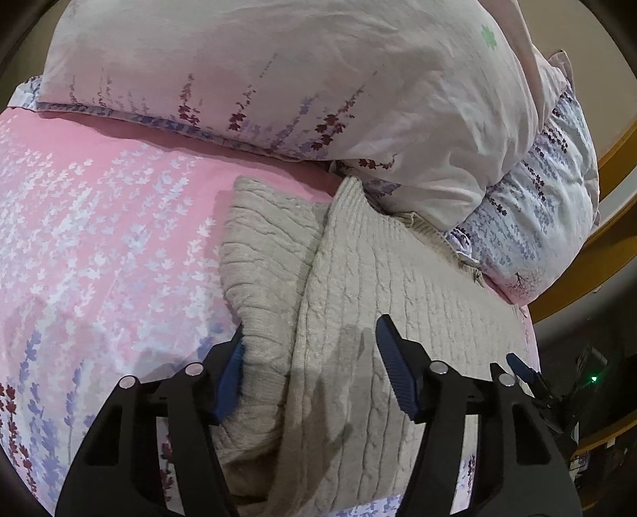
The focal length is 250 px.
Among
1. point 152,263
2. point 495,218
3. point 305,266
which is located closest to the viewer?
point 152,263

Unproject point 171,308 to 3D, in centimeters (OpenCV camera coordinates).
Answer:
(-7.3, 2.5, 10.5)

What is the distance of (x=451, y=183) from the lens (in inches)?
7.99

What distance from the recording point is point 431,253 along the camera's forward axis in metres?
0.253

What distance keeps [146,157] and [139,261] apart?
3.24 inches

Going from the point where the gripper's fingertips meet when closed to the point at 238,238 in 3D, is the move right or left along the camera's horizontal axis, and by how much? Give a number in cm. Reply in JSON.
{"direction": "left", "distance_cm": 4.2}

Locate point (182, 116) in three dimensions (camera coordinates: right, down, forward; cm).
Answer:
(-9.7, -10.1, 13.5)

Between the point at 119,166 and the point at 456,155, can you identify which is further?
the point at 456,155

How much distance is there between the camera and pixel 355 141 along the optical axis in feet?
0.547

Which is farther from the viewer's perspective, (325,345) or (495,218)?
(495,218)

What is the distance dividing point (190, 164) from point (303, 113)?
3.42 inches

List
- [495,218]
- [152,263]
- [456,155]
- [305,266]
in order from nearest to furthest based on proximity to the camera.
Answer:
[152,263] < [305,266] < [456,155] < [495,218]

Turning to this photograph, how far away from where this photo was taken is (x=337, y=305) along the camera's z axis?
13.1 centimetres

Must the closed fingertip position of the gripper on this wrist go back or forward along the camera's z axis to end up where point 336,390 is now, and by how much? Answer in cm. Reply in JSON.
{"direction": "back", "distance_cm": 2.5}

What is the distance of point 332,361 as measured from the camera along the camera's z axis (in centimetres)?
11.3

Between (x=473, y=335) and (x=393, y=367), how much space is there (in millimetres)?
155

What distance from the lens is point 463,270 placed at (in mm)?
308

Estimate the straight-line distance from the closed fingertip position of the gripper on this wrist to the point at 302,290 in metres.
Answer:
0.019

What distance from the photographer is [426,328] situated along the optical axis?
15.8 cm

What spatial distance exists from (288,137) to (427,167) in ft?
0.380

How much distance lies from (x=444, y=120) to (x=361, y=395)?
0.186 m

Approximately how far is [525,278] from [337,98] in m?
0.447

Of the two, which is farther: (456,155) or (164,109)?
(456,155)

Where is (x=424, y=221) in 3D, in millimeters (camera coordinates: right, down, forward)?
(113, -38, 240)

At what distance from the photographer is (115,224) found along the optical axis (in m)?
0.104

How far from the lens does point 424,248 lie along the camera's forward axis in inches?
9.65

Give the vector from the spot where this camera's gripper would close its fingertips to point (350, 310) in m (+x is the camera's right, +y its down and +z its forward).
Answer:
(0.019, -0.006, 0.003)
